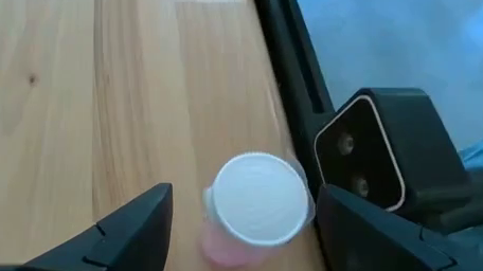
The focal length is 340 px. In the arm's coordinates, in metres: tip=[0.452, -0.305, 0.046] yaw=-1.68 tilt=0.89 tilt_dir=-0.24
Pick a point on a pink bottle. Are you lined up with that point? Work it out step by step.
Pink bottle: pixel (255, 209)
Spot straight below the gripper: (245, 204)
Error right in the picture ≈ 0.000 m
Error up in the picture ≈ -0.007 m
Picture right, in the arm's axes = (cos(yaw), sin(yaw)) = (cos(-1.68), sin(-1.68)) = (-0.109, -0.994)
Picture up, in the arm's axes = (-sin(yaw), cos(yaw)) = (0.994, -0.109)
Move = error right * picture right + error up * picture up = 0.000 * (-0.109, -0.994) + (-0.007) * (0.994, -0.109) = (-0.007, 0.001) m
New position = tip + move = (0.452, -0.305) + (-0.007, 0.001) = (0.445, -0.304) m
Length of the move = sqrt((-0.007)^2 + 0.001^2) = 0.007 m
Lined up (within 0.02 m)? 0.007 < 0.02, so yes
